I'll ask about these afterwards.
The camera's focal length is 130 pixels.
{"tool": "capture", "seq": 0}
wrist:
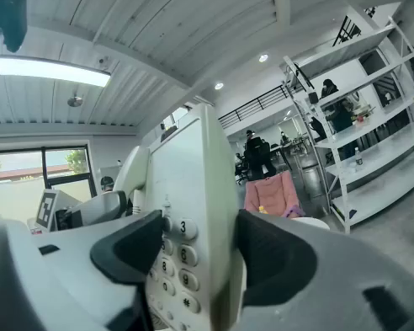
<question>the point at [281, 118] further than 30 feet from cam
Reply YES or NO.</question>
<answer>NO</answer>
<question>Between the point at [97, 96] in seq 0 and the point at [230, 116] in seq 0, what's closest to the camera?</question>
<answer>the point at [97, 96] in seq 0</answer>
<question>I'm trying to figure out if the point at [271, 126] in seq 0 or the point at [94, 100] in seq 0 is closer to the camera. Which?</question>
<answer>the point at [94, 100] in seq 0</answer>
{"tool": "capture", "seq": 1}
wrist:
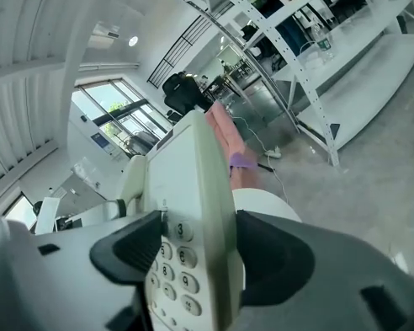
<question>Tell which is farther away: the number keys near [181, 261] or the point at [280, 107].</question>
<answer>the point at [280, 107]</answer>
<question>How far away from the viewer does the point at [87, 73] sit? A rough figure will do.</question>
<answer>~9 feet</answer>
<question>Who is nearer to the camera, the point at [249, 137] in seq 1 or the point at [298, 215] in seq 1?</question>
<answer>the point at [298, 215] in seq 1</answer>
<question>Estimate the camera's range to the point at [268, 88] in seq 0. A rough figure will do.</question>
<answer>~19 feet</answer>
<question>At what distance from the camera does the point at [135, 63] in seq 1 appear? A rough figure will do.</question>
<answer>~15 feet</answer>
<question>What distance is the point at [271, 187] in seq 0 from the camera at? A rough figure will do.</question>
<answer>~5 feet</answer>
